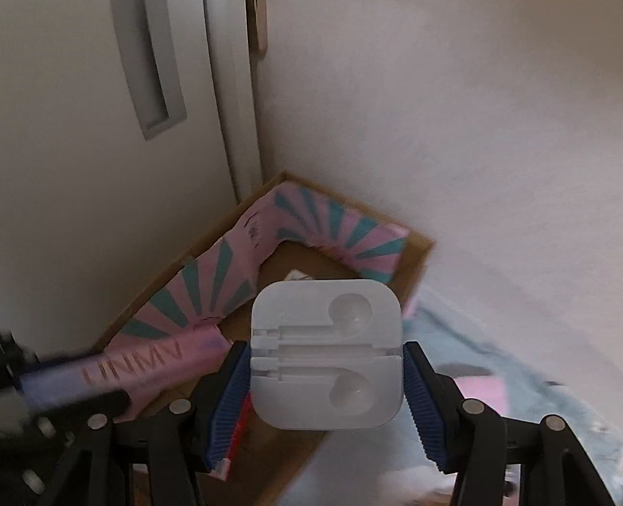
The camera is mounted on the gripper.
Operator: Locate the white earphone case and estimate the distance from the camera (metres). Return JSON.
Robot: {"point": [328, 356], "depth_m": 0.09}
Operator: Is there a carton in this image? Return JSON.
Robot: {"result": true}
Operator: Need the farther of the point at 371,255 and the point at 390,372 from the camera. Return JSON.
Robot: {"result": "point at 371,255"}
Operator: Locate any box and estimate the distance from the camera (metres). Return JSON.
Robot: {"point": [267, 470], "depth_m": 0.22}
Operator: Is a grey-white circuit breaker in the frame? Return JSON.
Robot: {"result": false}
